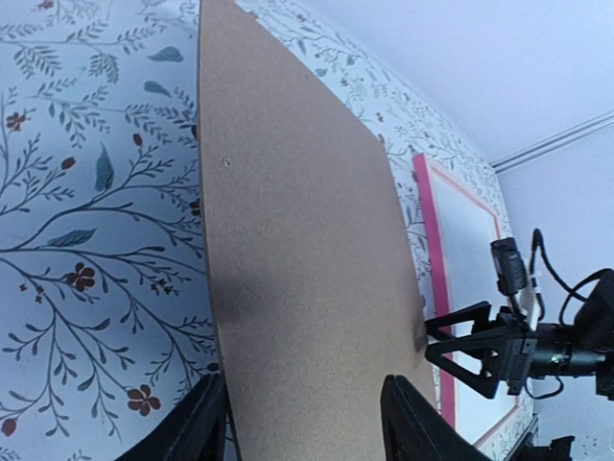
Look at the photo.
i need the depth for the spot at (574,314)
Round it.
about 0.63 m
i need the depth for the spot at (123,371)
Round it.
about 0.15 m
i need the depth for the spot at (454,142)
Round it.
about 0.62 m
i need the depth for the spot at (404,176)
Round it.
about 0.41 m
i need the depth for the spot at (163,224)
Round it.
about 0.19 m
